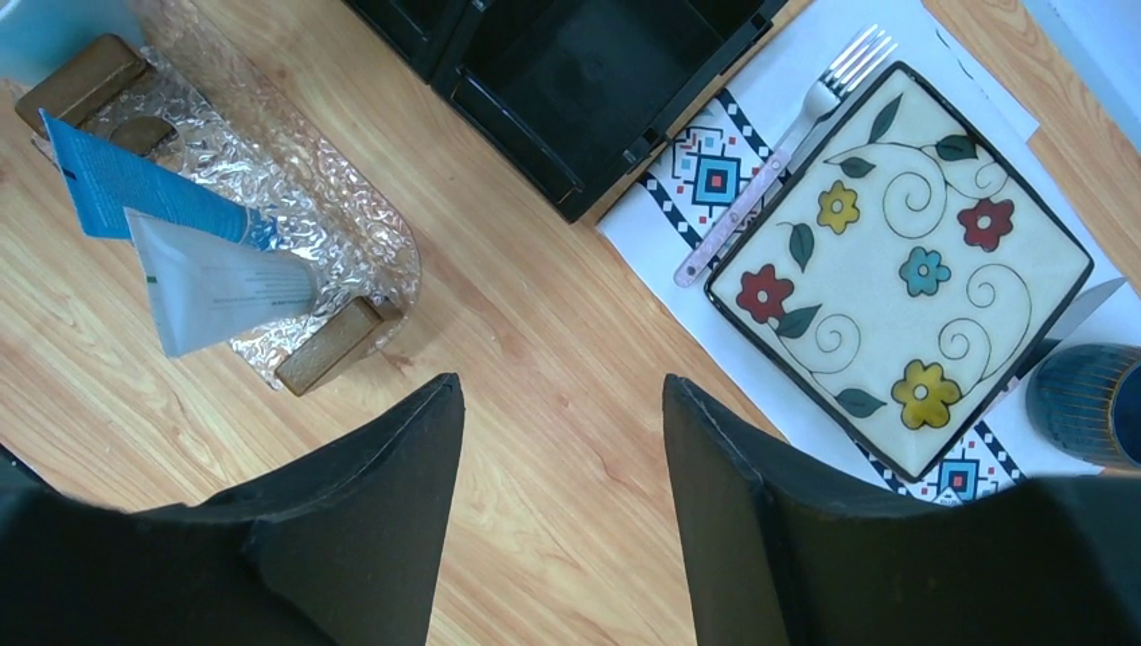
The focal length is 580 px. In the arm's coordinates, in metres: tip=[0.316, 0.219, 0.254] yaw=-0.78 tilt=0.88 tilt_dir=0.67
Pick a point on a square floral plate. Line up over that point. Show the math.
Square floral plate: at (904, 272)
Going straight down, the gripper lands at: (507, 345)
Error right in the picture ≈ 0.277 m
Error up in the picture ≈ 0.048 m
Picture right, in the arm's axes = (cos(yaw), sin(yaw)) = (cos(-0.78), sin(-0.78)) = (0.711, -0.703)
Picture up, in the arm's axes = (-sin(yaw), cos(yaw)) = (0.703, 0.711)
Move = error right * picture right + error up * picture up = 0.277 * (0.711, -0.703) + 0.048 * (0.703, 0.711) = (0.231, -0.161) m
New position = tip + move = (0.316, 0.219) + (0.231, -0.161) = (0.547, 0.058) m
Length of the move = sqrt(0.231^2 + (-0.161)^2) = 0.282 m
Lined up already (within 0.02 m)? 0.282 >= 0.02, so no
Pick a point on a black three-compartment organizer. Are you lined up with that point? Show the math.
Black three-compartment organizer: at (572, 74)
Going straight down, the gripper lands at: (507, 345)
Error right in the picture ≈ 0.043 m
Error up in the picture ≈ 0.179 m
Picture right, in the arm's axes = (cos(yaw), sin(yaw)) = (cos(-0.78), sin(-0.78)) = (0.711, -0.703)
Picture up, in the arm's axes = (-sin(yaw), cos(yaw)) = (0.703, 0.711)
Move = error right * picture right + error up * picture up = 0.043 * (0.711, -0.703) + 0.179 * (0.703, 0.711) = (0.156, 0.097) m
New position = tip + move = (0.316, 0.219) + (0.156, 0.097) = (0.472, 0.316) m
Length of the move = sqrt(0.156^2 + 0.097^2) = 0.184 m
Lined up (within 0.02 m)? 0.184 >= 0.02, so no
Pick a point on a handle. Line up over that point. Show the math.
Handle: at (774, 167)
Going straight down, the gripper lands at: (507, 345)
Error right in the picture ≈ 0.181 m
Error up in the picture ≈ 0.120 m
Picture right, in the arm's axes = (cos(yaw), sin(yaw)) = (cos(-0.78), sin(-0.78)) = (0.711, -0.703)
Picture up, in the arm's axes = (-sin(yaw), cos(yaw)) = (0.703, 0.711)
Move = error right * picture right + error up * picture up = 0.181 * (0.711, -0.703) + 0.120 * (0.703, 0.711) = (0.213, -0.042) m
New position = tip + move = (0.316, 0.219) + (0.213, -0.042) = (0.529, 0.177) m
Length of the move = sqrt(0.213^2 + (-0.042)^2) = 0.217 m
Lined up already (within 0.02 m)? 0.217 >= 0.02, so no
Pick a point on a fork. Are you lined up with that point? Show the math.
Fork: at (861, 57)
Going straight down, the gripper lands at: (507, 345)
Error right in the picture ≈ 0.244 m
Error up in the picture ≈ 0.197 m
Picture right, in the arm's axes = (cos(yaw), sin(yaw)) = (cos(-0.78), sin(-0.78)) = (0.711, -0.703)
Picture up, in the arm's axes = (-sin(yaw), cos(yaw)) = (0.703, 0.711)
Move = error right * picture right + error up * picture up = 0.244 * (0.711, -0.703) + 0.197 * (0.703, 0.711) = (0.312, -0.031) m
New position = tip + move = (0.316, 0.219) + (0.312, -0.031) = (0.628, 0.188) m
Length of the move = sqrt(0.312^2 + (-0.031)^2) = 0.314 m
Lined up (within 0.02 m)? 0.314 >= 0.02, so no
